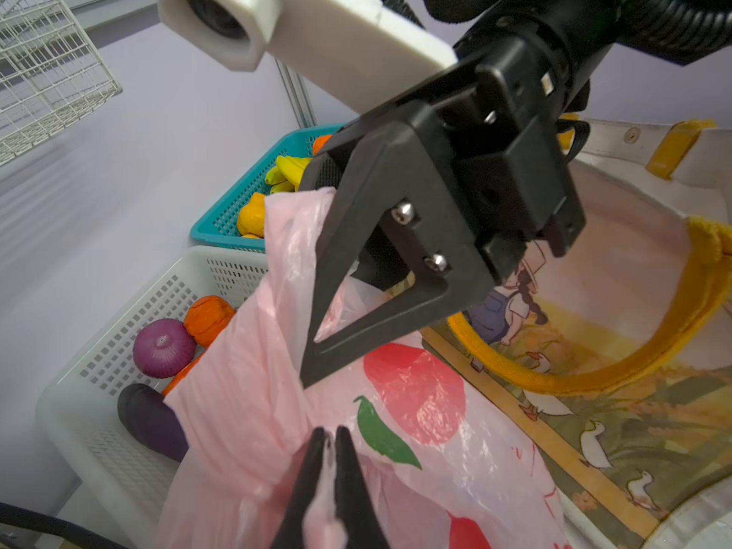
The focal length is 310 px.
Relative to the camera, the purple onion at (163, 348) sits at a depth of 0.373 m.
Compared with the spot at pixel (325, 322), the spot at pixel (87, 39) is farther from the lens by 0.105 m.
Of the spot at pixel (149, 288) and the spot at pixel (212, 289), the more distant from the viewpoint is the spot at pixel (212, 289).
The spot at pixel (694, 47) appears at a camera distance of 0.121 m.
Relative to the camera, the spot at pixel (125, 491) sits at a depth of 0.233 m.
